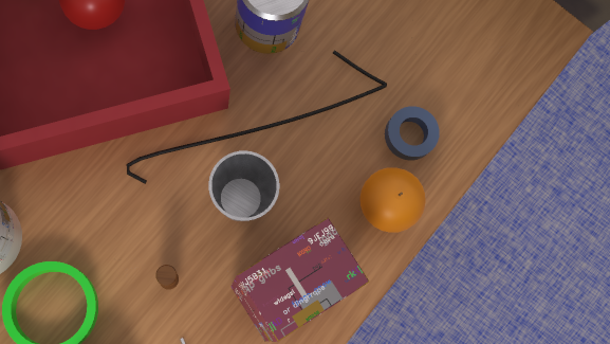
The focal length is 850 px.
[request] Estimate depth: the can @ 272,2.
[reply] 84.9 cm
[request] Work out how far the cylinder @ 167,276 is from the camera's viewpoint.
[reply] 82.8 cm
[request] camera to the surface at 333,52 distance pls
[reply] 95.9 cm
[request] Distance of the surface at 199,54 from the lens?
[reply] 94.1 cm
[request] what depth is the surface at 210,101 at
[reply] 88.5 cm
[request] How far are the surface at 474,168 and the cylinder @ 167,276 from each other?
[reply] 36.3 cm
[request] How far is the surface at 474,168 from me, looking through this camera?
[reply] 95.6 cm
